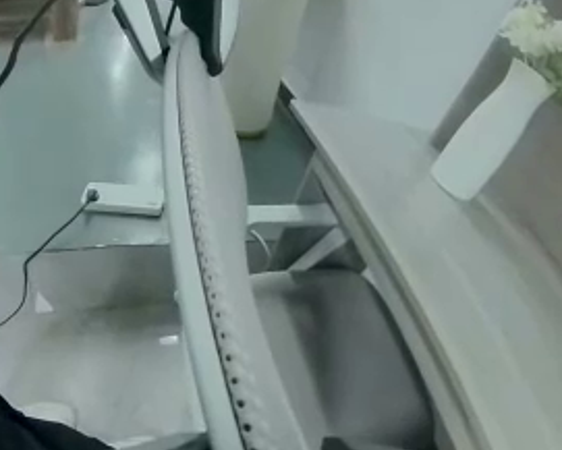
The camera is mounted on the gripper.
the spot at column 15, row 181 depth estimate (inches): 32.2
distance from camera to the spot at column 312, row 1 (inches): 53.7
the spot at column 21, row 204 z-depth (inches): 30.1
